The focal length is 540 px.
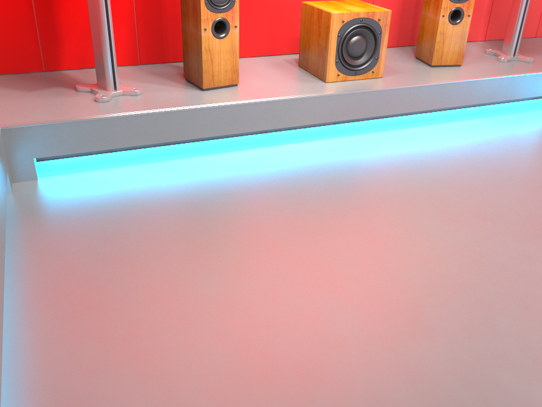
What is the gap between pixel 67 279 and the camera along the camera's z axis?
1.73 metres

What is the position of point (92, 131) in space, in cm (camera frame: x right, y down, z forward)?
(-77, -31, 231)

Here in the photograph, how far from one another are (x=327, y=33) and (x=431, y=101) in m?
0.70

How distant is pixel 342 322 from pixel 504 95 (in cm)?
218

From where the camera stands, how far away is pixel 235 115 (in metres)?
2.54

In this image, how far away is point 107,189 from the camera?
7.43 ft

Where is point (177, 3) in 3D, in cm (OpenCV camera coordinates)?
(-52, -111, 296)

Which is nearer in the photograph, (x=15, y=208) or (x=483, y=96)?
(x=15, y=208)

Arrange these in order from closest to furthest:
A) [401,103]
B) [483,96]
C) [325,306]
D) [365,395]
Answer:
[365,395] < [325,306] < [401,103] < [483,96]

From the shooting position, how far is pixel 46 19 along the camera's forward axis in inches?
108

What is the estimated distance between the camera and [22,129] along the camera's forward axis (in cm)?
220

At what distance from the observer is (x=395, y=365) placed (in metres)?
1.45

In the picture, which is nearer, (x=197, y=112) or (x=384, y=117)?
(x=197, y=112)

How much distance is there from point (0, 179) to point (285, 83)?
148cm

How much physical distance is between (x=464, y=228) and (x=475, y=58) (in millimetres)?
1790

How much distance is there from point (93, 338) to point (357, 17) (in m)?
2.04

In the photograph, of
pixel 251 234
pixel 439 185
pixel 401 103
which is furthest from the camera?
pixel 401 103

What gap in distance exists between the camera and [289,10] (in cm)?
323

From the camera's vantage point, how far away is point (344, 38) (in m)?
2.78

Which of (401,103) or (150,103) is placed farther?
(401,103)

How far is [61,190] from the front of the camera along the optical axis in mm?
2248

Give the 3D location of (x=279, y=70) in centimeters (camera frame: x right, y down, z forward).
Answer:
(5, -76, 304)

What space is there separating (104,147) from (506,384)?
5.90 ft
